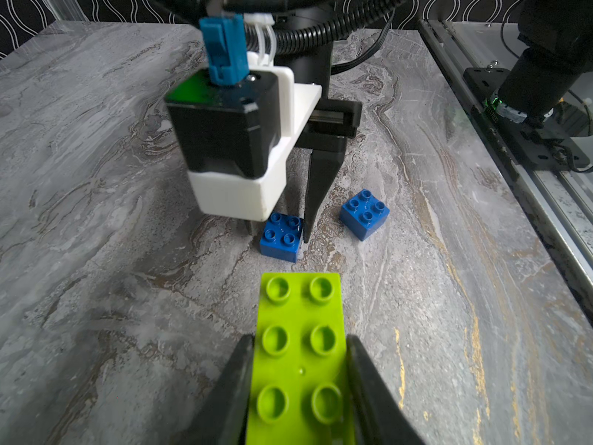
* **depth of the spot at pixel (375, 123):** 32.2 cm
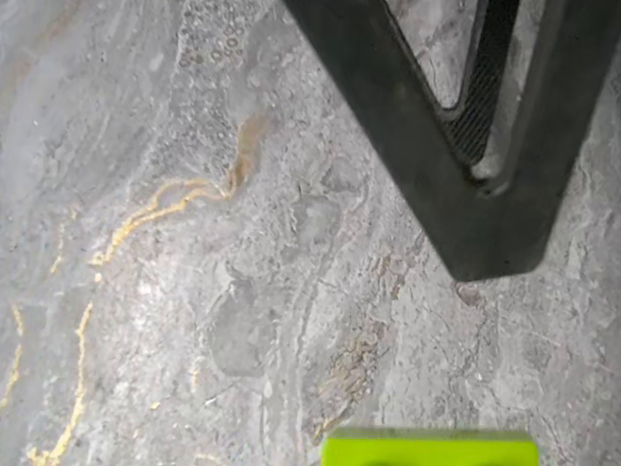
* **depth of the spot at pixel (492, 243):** 10.0 cm
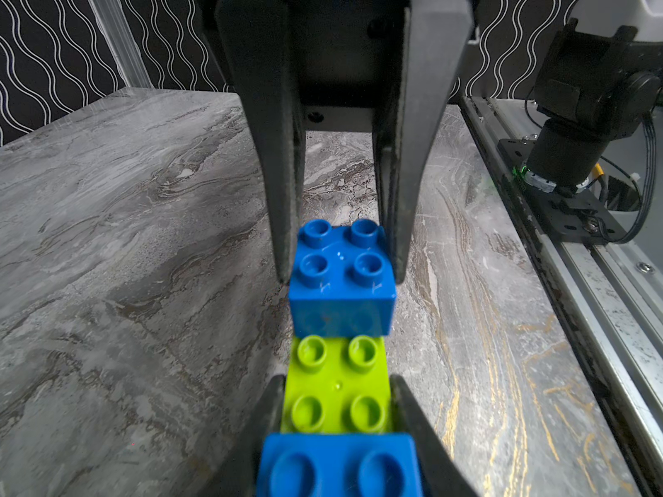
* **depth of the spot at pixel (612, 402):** 18.0 cm
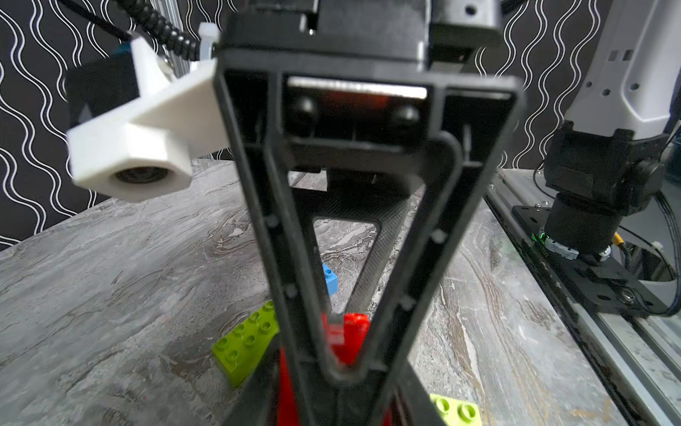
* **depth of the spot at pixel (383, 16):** 5.3 cm
